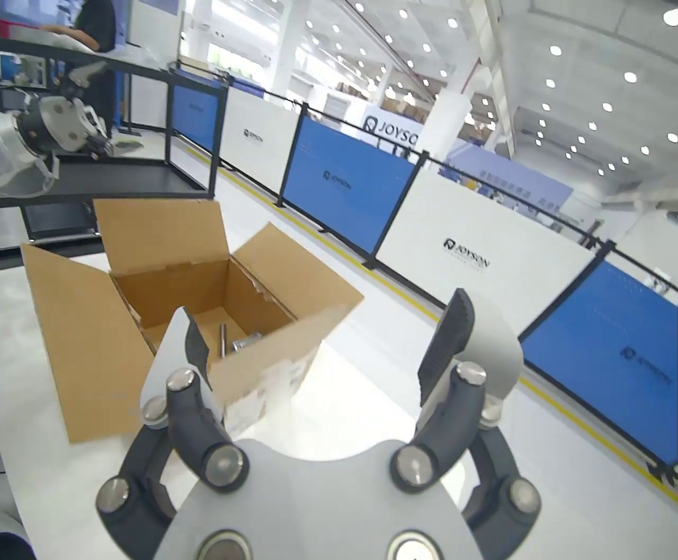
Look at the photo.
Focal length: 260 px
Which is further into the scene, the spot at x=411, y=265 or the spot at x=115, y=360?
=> The spot at x=411, y=265.
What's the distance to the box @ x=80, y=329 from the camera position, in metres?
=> 0.29 m.
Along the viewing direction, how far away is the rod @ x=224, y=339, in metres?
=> 0.56 m.
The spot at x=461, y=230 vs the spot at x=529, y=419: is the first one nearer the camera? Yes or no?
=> No.
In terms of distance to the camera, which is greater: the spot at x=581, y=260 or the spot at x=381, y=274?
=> The spot at x=381, y=274.
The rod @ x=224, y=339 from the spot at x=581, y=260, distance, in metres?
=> 2.27 m.
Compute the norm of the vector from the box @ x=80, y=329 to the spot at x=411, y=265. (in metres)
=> 2.31 m.
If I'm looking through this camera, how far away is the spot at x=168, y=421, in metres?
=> 0.08 m.
